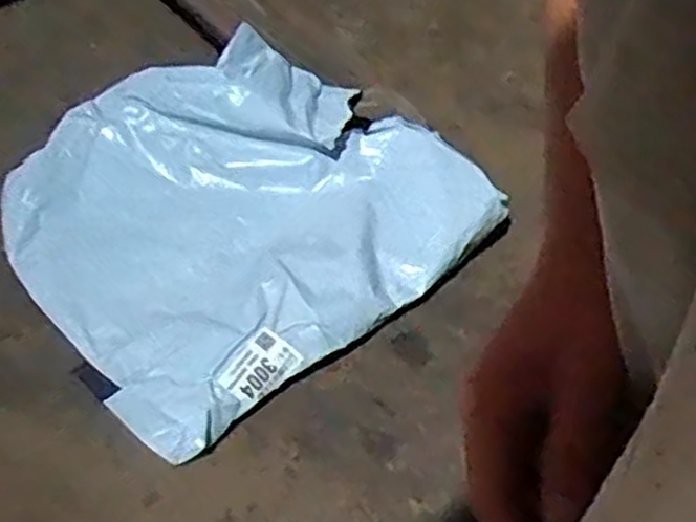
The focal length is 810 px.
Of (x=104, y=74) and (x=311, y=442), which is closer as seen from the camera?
(x=311, y=442)

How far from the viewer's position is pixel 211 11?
0.989m

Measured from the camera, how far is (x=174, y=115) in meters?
0.742

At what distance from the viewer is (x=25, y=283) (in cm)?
66.5

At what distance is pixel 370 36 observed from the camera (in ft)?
3.437

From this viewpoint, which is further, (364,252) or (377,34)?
(377,34)

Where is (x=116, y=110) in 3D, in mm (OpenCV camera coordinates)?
(-211, -137, 738)

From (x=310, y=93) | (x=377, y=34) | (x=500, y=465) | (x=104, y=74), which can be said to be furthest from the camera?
(x=104, y=74)

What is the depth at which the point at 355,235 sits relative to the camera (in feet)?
2.291

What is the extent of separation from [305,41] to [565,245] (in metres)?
0.795

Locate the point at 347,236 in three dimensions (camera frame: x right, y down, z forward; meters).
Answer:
(-0.001, -0.021, 0.692)

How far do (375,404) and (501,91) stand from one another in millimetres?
474

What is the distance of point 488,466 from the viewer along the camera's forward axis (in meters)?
0.325

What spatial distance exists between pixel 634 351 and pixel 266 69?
564 mm

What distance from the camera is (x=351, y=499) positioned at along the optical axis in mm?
553

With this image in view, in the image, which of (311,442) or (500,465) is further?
(311,442)

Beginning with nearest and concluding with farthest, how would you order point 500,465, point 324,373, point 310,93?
point 500,465 → point 324,373 → point 310,93

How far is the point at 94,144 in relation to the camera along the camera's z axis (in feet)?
2.380

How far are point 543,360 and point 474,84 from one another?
660 mm

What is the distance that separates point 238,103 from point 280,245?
14.4 centimetres

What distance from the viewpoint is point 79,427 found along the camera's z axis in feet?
1.907

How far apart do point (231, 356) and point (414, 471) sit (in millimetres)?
157

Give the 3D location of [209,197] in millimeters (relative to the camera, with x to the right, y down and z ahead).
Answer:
(-126, -58, 733)
